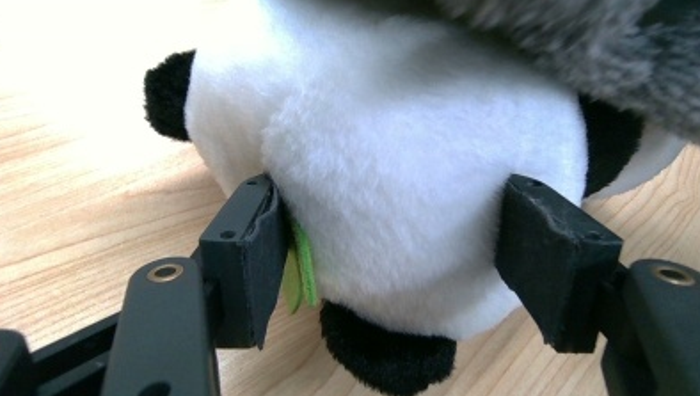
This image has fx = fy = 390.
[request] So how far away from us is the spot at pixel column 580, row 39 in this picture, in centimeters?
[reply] 8.9 cm
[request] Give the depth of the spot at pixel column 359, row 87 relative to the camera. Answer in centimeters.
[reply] 9.8 cm
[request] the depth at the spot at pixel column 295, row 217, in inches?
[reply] 3.7 in
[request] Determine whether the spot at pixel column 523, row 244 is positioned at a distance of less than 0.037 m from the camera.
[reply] nope
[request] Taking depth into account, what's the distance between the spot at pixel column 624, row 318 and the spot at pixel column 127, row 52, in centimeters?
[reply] 24.9 cm
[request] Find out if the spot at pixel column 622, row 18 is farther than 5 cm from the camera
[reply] yep
